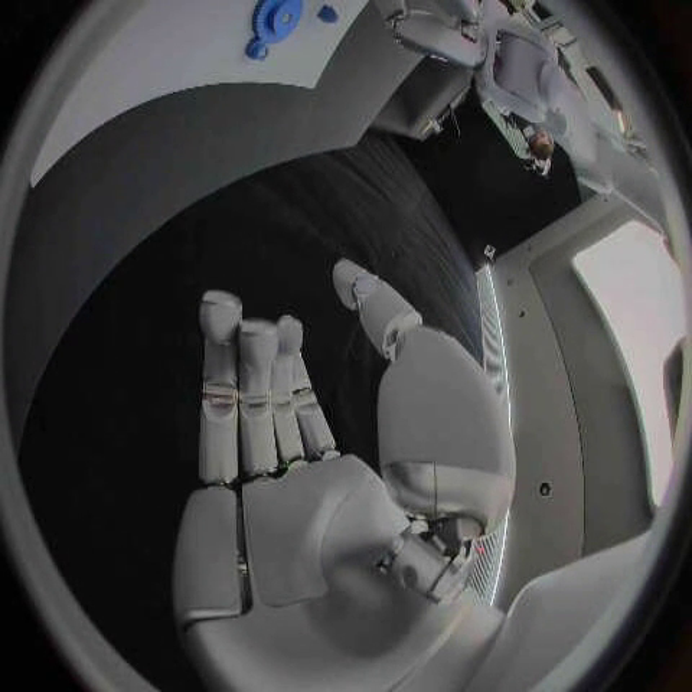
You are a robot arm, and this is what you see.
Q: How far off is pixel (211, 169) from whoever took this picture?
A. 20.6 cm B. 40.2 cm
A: A.
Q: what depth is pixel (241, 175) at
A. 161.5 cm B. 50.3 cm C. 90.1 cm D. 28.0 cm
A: D.
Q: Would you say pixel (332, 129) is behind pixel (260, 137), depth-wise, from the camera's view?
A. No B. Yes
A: B.
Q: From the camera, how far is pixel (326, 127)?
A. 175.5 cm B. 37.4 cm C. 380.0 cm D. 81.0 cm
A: B.
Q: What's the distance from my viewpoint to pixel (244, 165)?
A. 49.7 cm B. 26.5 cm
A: B.
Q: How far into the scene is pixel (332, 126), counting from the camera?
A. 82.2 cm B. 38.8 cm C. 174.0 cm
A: B.
